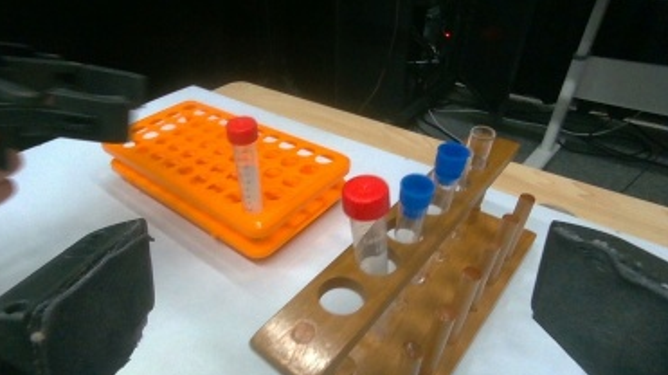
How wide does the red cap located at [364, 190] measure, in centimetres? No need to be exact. 2 cm
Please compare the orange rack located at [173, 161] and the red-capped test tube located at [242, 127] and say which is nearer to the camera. the red-capped test tube
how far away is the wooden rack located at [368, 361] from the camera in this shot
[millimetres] 233 mm
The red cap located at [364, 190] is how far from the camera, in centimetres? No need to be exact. 17 cm
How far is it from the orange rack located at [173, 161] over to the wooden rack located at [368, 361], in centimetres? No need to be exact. 25 cm
